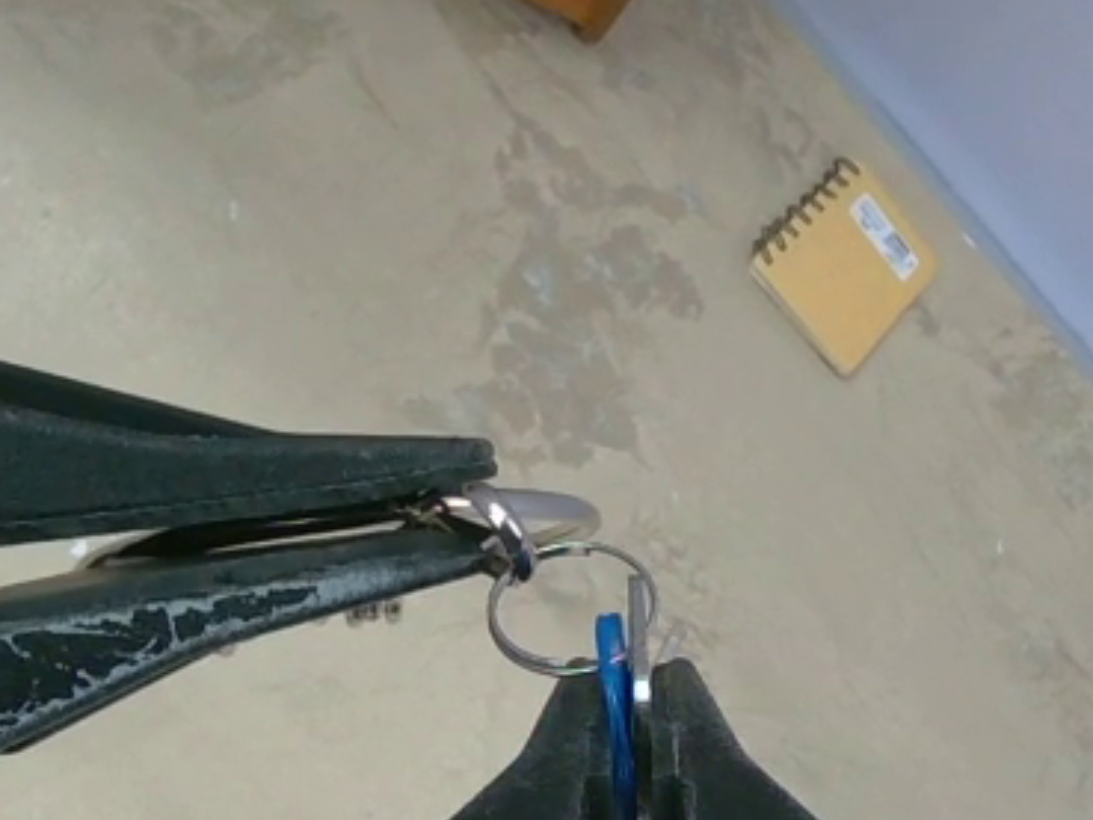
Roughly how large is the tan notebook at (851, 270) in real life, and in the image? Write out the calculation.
Real size: about 8.3 cm
Edge pixels: (791, 208), (896, 317)
Size in pixels = sqrt((896 - 791)^2 + (317 - 208)^2) = 151 px
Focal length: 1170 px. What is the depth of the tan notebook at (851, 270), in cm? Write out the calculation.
Distance from the camera = focal length * real size / size in pixels = 1170 * 8.3 / 151 = 64.3 cm
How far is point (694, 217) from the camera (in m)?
0.602
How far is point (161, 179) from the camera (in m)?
0.480
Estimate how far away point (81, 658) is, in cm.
11.4
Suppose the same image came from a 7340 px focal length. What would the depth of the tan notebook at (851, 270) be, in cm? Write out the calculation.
Distance from the camera = focal length * real size / size in pixels = 7340 * 8.3 / 151 = 403.5 cm
